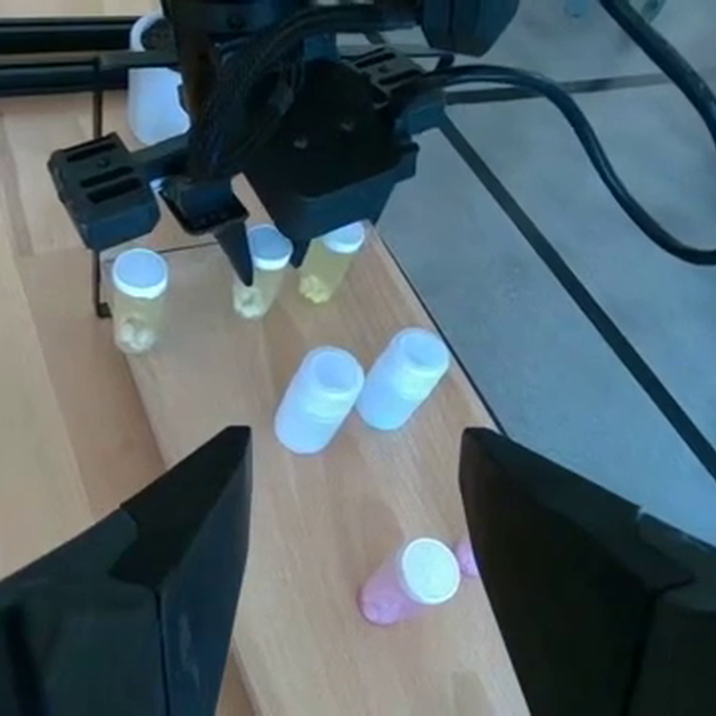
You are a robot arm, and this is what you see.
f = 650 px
<question>What planar nudge makes the fingers point straight at the pink bottle near <412, 579>?</question>
<answer>right by 3.8 cm, then down by 12.6 cm</answer>
<question>What advance is still needed to bring the fingertips level with the pink bottle near <412, 579>?</question>
<answer>12.1 cm</answer>
